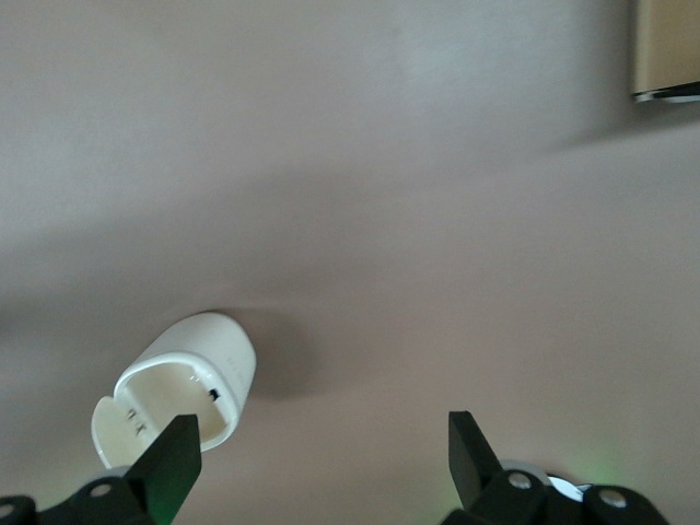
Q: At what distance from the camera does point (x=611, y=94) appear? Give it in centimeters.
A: 48.4 cm.
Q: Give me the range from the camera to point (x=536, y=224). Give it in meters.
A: 0.536 m.
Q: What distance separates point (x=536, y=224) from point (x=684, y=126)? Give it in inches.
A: 7.8 in.
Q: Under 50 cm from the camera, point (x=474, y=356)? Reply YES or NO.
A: NO.
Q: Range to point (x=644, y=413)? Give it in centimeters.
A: 62.9 cm.
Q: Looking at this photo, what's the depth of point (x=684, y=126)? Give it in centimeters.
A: 49.4 cm.
